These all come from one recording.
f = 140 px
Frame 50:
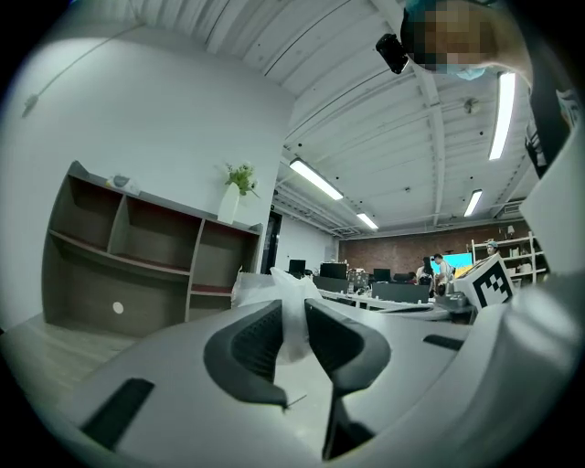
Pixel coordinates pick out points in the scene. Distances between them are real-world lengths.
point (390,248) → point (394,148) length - 3.52 m
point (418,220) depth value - 3.36 m
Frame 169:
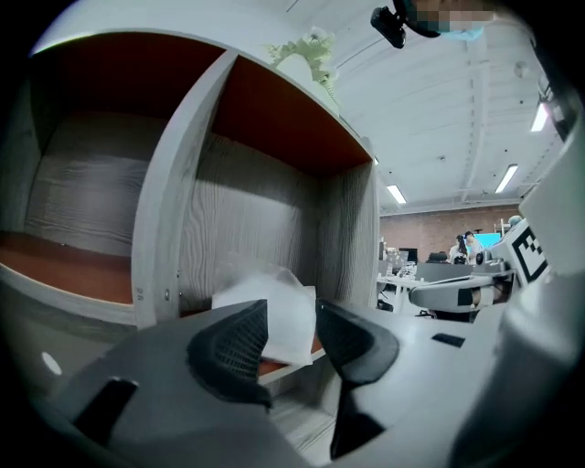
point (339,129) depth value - 0.15 m
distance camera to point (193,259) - 0.15 m
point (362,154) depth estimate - 0.19 m
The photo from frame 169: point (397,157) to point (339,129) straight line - 2.88 m
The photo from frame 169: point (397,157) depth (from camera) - 1.96 m
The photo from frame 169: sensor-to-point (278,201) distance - 0.23 m
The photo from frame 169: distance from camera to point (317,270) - 0.28 m
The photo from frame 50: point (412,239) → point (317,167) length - 3.96 m
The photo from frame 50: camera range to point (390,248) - 4.05 m
